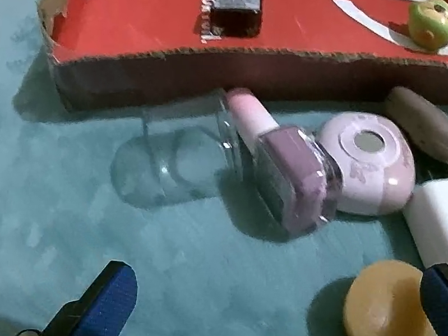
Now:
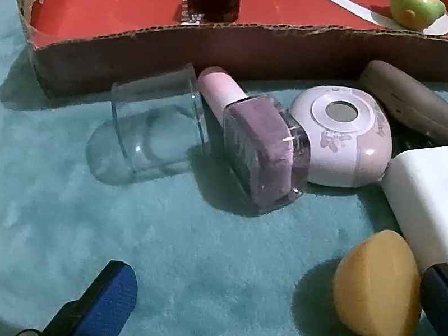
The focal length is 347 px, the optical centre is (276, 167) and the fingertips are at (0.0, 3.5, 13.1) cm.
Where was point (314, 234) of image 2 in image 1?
[340, 261]
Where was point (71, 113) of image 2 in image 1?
[92, 128]
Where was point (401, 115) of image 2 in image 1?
[424, 146]
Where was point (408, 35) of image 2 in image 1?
[432, 63]
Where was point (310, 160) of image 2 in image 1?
[341, 191]
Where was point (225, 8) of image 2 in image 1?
[247, 22]
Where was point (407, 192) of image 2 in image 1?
[430, 223]
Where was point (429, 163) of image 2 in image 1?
out of view
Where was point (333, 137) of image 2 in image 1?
[361, 168]
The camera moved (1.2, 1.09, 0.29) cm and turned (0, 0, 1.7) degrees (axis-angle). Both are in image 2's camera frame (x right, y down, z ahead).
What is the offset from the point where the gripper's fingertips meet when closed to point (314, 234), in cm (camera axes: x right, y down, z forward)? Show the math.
Same point in image 1: (340, 261)
Lens distortion: small
Corrected for the turn = (340, 261) rotated by (0, 0, -1.7) degrees = (343, 259)
Parallax in x = 343 − 314 = 29 px
Pixels from centre = 343 − 276 = 67 px
Depth = (focal length × move right − pixels from centre × move ahead) / parallax = (347 × 1.2 − 67 × 0.29) / 29 = (416.4 − 19.43) / 29 = 396.97 / 29 = 13.7 cm
Right of the camera = (x − centre x) × depth / focal length = (314 − 276) × 13.7 / 347 = 1.5 cm
Down from the camera = (y − centre y) × depth / focal length = (234 − 167) × 13.7 / 347 = 2.6 cm
Offset = (right, down, depth) − fingertips = (1.5, 2.6, 13.7) − (0.0, 3.5, 13.1) = (1.5, -0.9, 0.6) cm
Between the fingers? maybe
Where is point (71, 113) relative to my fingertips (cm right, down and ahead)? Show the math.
Same point in image 1: (92, 128)
Lens distortion: too large to triangulate
Depth ≈ 15.5 cm
Right of the camera ≈ -10.6 cm
Down from the camera ≈ -2.8 cm
Offset = (right, down, depth) − fingertips = (-10.6, -2.8, 15.5) − (0.0, 3.5, 13.1) = (-10.6, -6.3, 2.4) cm
Between the fingers? no
